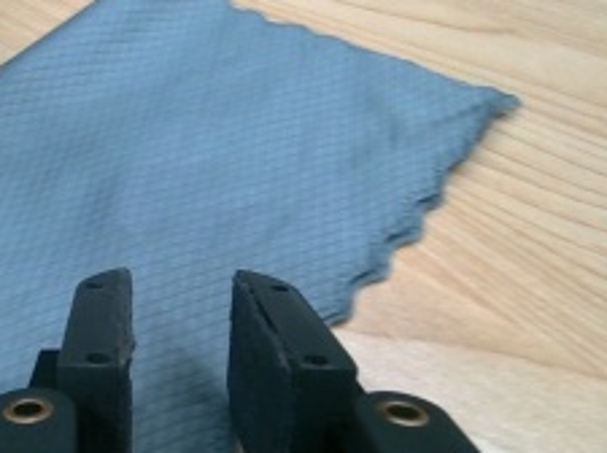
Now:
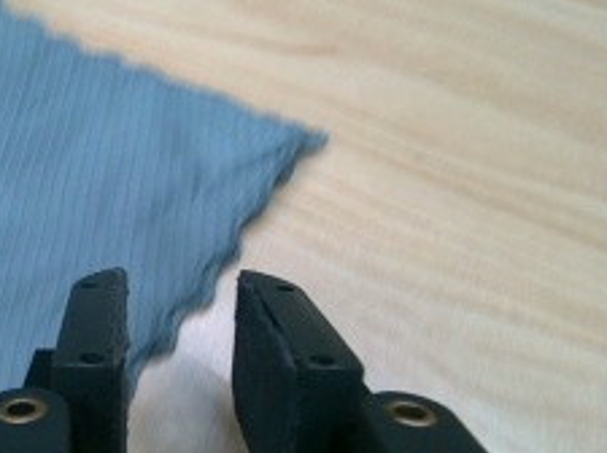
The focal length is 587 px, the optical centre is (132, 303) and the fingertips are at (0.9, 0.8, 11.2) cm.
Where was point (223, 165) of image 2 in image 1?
[420, 120]
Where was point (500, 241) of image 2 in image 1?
out of view
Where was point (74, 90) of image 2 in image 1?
[264, 50]
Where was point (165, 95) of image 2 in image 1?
[356, 56]
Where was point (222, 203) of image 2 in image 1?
[423, 153]
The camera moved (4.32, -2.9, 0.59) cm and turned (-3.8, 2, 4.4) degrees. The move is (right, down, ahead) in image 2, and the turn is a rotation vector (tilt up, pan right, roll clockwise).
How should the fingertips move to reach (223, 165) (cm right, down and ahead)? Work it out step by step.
Match in image 1: (420, 120)
Lens distortion: small
With the camera's turn undone = (420, 120) rotated by (3.8, -2, -4.4) degrees = (385, 59)
Parallax in x = 385 − 223 = 162 px
Pixels from centre = 385 − 132 = 253 px
Depth = (focal length × move right − pixels from centre × move ahead) / parallax = (587 × 4.32 − 253 × 0.59) / 162 = (2535.84 − 149.27) / 162 = 2386.57 / 162 = 14.7 cm
Right of the camera = (x − centre x) × depth / focal length = (223 − 132) × 14.7 / 587 = 2.3 cm
Down from the camera = (y − centre y) × depth / focal length = (165 − 303) × 14.7 / 587 = -3.5 cm
Offset = (right, down, depth) − fingertips = (2.3, -3.5, 14.7) − (0.9, 0.8, 11.2) = (1.4, -4.3, 3.5) cm
Would the fingertips close on that exact spot? no
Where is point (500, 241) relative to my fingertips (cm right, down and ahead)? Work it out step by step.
Match in image 1: out of view, so can't triangulate
Estimated depth ≈ 13.1 cm
Right of the camera = (x − centre x) × depth / focal length = (500 − 132) × 13.1 / 587 = 8.2 cm
Down from the camera = (y − centre y) × depth / focal length = (241 − 303) × 13.1 / 587 = -1.4 cm
Offset = (right, down, depth) − fingertips = (8.2, -1.4, 13.1) − (0.9, 0.8, 11.2) = (7.3, -2.2, 1.9) cm
Would the fingertips close on that exact spot? no
